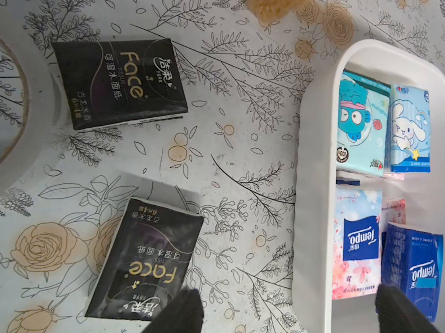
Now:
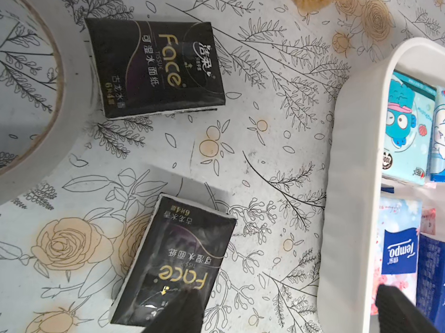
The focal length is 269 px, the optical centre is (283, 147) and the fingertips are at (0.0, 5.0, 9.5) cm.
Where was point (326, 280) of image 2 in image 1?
[298, 272]
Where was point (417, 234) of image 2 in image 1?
[379, 222]
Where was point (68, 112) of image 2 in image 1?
[33, 125]
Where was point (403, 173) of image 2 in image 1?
[360, 165]
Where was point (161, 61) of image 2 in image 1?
[123, 76]
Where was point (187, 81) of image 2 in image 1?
[149, 92]
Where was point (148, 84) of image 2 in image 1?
[112, 98]
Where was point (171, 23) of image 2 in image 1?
[132, 42]
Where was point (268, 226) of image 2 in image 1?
[239, 223]
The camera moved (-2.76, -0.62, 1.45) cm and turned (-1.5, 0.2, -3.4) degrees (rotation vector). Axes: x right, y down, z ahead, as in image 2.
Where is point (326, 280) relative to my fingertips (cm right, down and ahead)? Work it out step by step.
Match in image 1: (298, 272)
Lens distortion: small
Without the rotation = (298, 272) rotated by (1.5, -0.2, 3.4) degrees = (290, 264)
Parallax in x = 290 − 326 = -36 px
Pixels from centre = 290 − 283 = 7 px
Depth = (focal length × move right − pixels from centre × move ahead) ÷ parallax = (269 × (-2.76) − 7 × 1.45) ÷ (-36) = (-742.44 − 10.15) ÷ (-36) = -752.59 ÷ (-36) = 20.9 cm
Right of the camera ≈ 3.3 cm
Down from the camera ≈ 9.7 cm
From the fingertips = (right, down, depth) − fingertips = (3.3, 9.7, 20.9) − (0.0, 5.0, 9.5) = (3.3, 4.7, 11.4) cm
Would closing now pinch that exact spot? no
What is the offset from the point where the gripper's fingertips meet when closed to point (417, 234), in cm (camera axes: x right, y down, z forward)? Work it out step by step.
Match in image 1: (379, 222)
Lens distortion: small
Without the rotation = (379, 222) rotated by (1.5, -0.2, 3.4) degrees = (373, 220)
Parallax in x = 373 − 417 = -44 px
Pixels from centre = 373 − 283 = 90 px
Depth = (focal length × move right − pixels from centre × move ahead) ÷ parallax = (269 × (-2.76) − 90 × 1.45) ÷ (-44) = (-742.44 − 130.5) ÷ (-44) = -872.94 ÷ (-44) = 19.8 cm
Right of the camera ≈ 9.9 cm
Down from the camera ≈ 6.1 cm
From the fingertips = (right, down, depth) − fingertips = (9.9, 6.1, 19.8) − (0.0, 5.0, 9.5) = (9.9, 1.1, 10.3) cm
Would closing now pinch that exact spot? no
